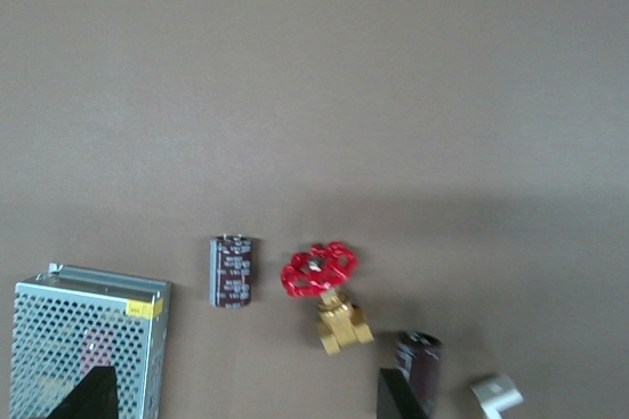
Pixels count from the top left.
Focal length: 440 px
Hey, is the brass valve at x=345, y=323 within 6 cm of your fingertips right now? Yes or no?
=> No.
